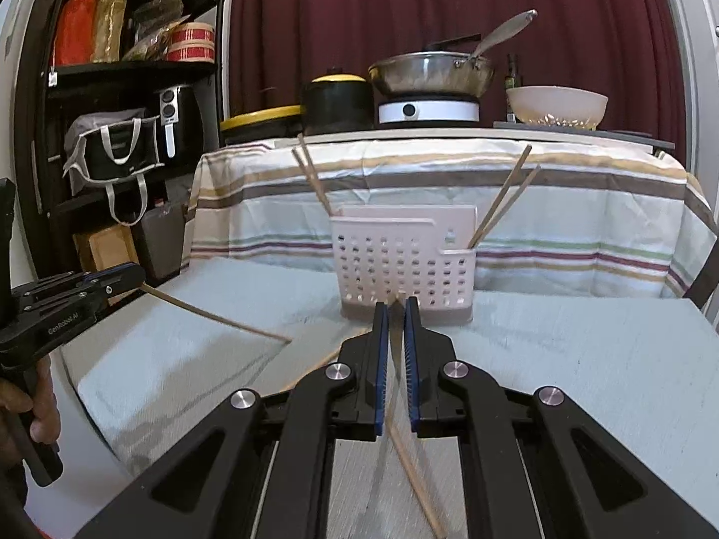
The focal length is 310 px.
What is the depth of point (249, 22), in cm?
99.1
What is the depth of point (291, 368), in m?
0.317
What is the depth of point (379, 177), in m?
0.570
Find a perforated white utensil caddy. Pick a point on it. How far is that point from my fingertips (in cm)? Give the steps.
Where the fingertips would meet: pixel (398, 318), depth ~ 12.9 cm
Perforated white utensil caddy: pixel (390, 252), depth ~ 37.3 cm
Ahead = object depth - fingertip depth = 37.3 - 12.9 = 24.4 cm
Right of the fingertips ~ -0.7 cm
Down from the fingertips ~ -1.4 cm
Straight-line distance = sqrt(ahead**2 + right**2 + down**2) = sqrt(24.4**2 + (-0.7)**2 + (-1.4)**2) = 24.5 cm
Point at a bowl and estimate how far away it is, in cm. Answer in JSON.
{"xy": [535, 104], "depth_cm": 51.9}
